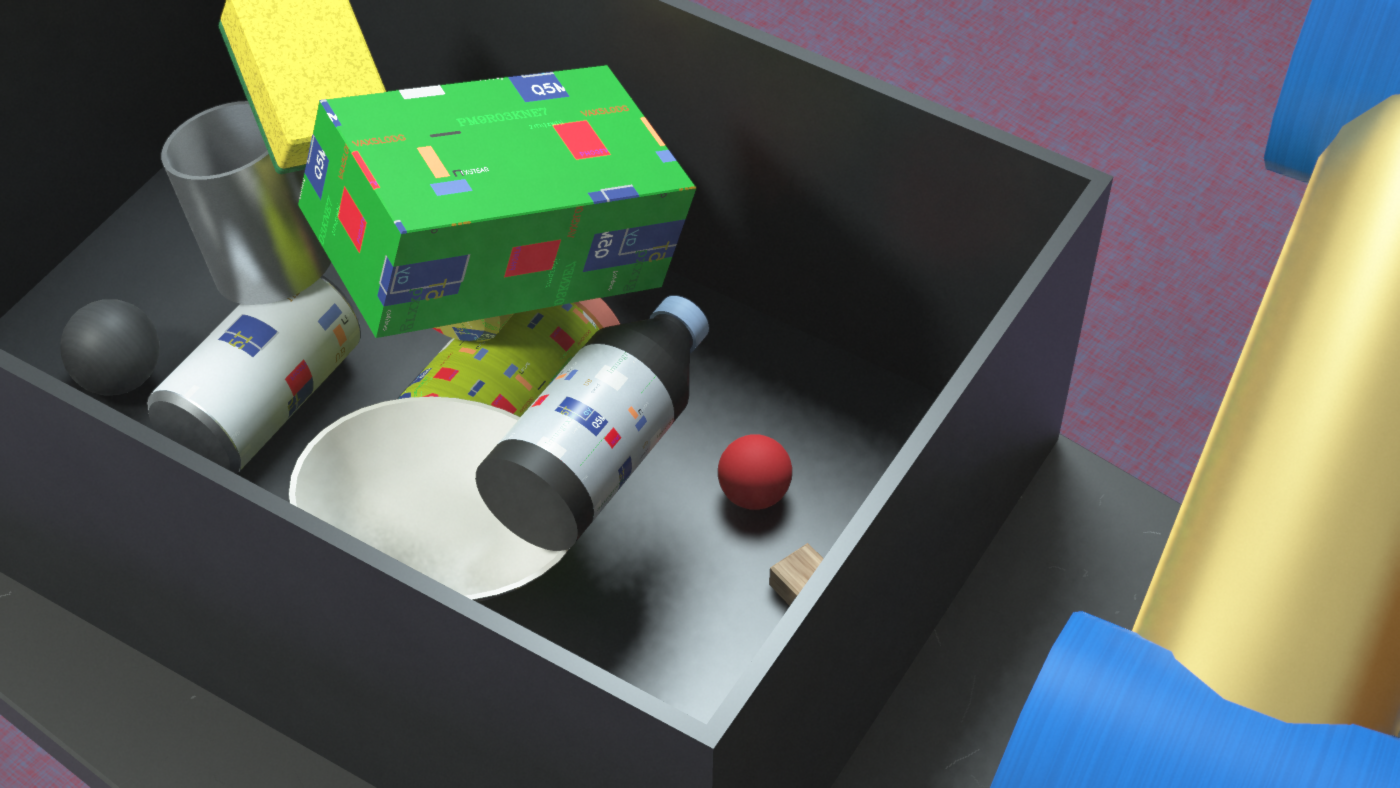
Q1. Work out how far the ball at [755, 472] is from the sponge at [295, 66]. Answer in meters. Roughly is fine. Digits only.
A1. 0.3

Q2. Compute the depth of the bowl in camera coordinates. Answer in meters. Roughly is fine. Digits only.
A2. 1.2

Q3. Can you tell how far the sponge at [295, 66] is from the camera, in meters? Roughly is fine. Digits only.
A3. 1.3

